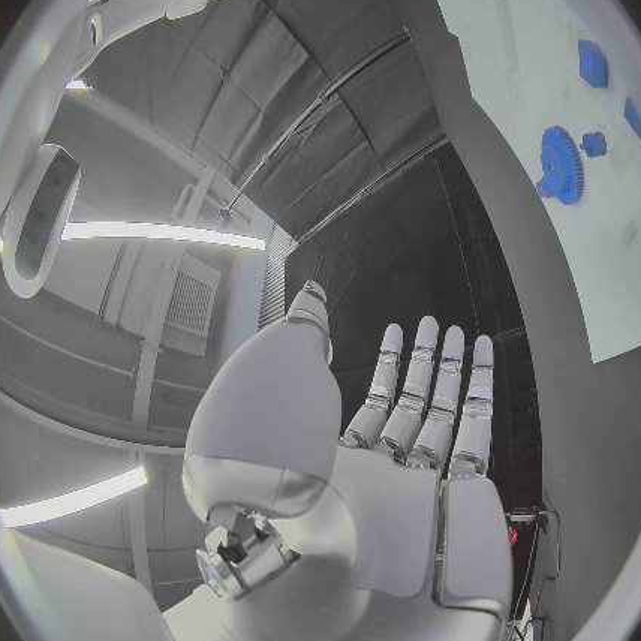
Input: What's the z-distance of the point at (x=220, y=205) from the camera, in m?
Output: 2.01
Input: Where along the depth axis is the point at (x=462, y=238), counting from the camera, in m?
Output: 0.64
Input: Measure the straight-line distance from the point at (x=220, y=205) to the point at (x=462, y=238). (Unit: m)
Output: 2.27
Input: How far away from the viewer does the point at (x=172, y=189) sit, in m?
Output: 1.67
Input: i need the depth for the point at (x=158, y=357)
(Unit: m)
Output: 1.38
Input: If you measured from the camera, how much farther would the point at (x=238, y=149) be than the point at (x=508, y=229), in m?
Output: 0.62
